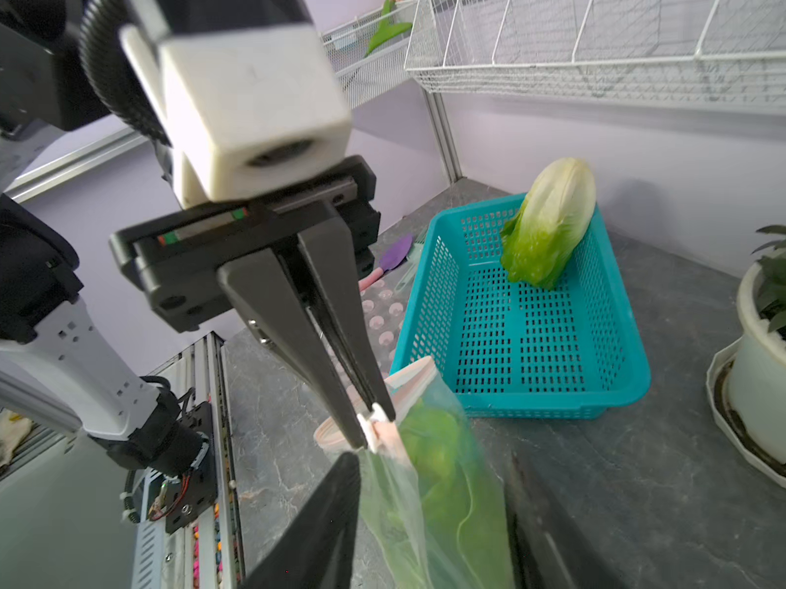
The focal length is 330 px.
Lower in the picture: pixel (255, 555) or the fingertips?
Pixel (255, 555).

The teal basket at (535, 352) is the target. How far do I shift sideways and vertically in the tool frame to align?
Right by 149 millimeters, down by 199 millimeters.

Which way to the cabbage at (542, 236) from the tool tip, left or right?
Right.

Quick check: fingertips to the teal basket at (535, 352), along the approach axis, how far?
319 millimeters.

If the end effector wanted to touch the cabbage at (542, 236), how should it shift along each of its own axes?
Right by 158 millimeters, down by 63 millimeters, forward by 390 millimeters.

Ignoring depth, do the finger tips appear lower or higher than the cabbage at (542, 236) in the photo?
Lower.

